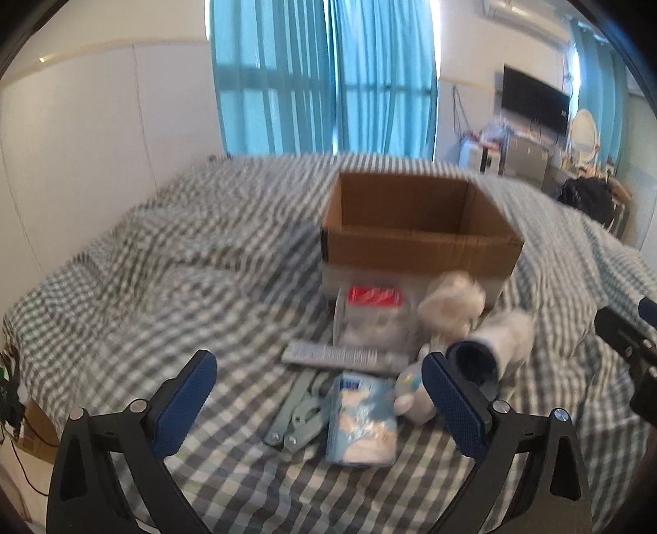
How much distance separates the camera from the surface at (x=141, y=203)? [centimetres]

About 51.0 centimetres.

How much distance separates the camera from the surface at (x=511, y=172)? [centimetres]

About 134.4 centimetres.

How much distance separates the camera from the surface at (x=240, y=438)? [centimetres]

About 14.5 centimetres.

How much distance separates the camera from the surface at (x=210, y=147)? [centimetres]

About 70.3 centimetres.

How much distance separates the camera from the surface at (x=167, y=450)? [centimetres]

About 5.5 centimetres.

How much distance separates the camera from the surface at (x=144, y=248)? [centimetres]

About 35.2 centimetres.

